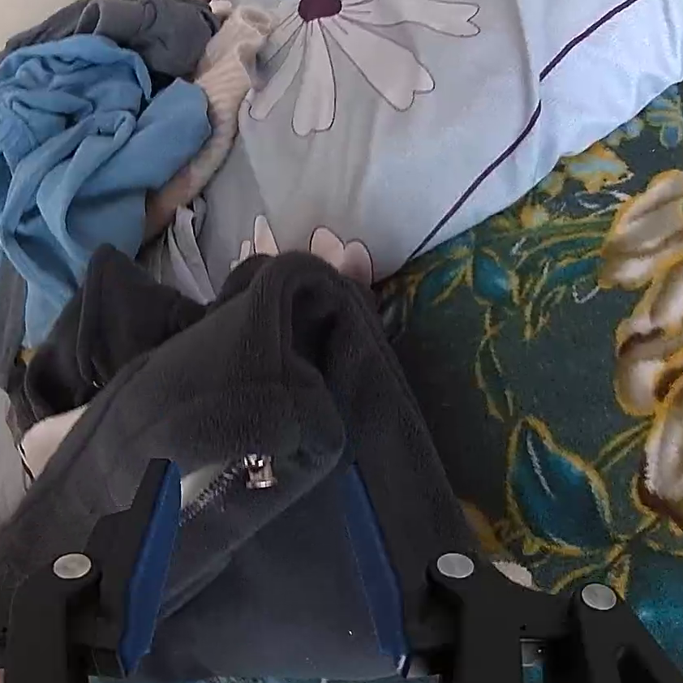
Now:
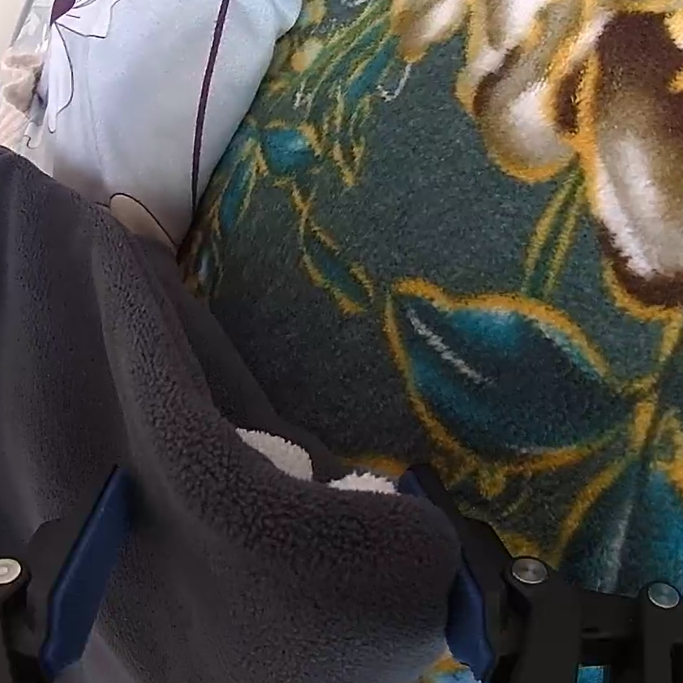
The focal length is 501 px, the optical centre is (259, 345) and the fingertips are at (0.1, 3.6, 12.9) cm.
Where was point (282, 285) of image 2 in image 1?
[452, 370]
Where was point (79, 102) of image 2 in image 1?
[343, 140]
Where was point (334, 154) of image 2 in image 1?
[526, 310]
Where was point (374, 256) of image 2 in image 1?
[523, 393]
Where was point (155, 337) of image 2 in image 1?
[416, 416]
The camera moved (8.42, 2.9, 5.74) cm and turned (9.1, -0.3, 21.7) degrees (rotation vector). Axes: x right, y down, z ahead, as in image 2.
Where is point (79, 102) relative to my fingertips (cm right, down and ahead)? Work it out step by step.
In image 1: (343, 140)
Lens distortion: too large to triangulate
Estimated depth ≈ 17.8 cm
Right of the camera ≈ -7.3 cm
Down from the camera ≈ -9.9 cm
From the fingertips = (right, down, depth) − fingertips = (-7.3, -9.9, 17.8) − (0.1, 3.6, 12.9) = (-7.4, -13.5, 4.9) cm
Is that point where the fingertips would close? no
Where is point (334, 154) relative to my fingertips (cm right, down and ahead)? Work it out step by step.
In image 1: (526, 310)
Lens distortion: too large to triangulate
Estimated depth ≈ 13.6 cm
Right of the camera ≈ 2.2 cm
Down from the camera ≈ -5.5 cm
From the fingertips = (right, down, depth) − fingertips = (2.2, -5.5, 13.6) − (0.1, 3.6, 12.9) = (2.1, -9.1, 0.7) cm
Is that point where the fingertips would close? no
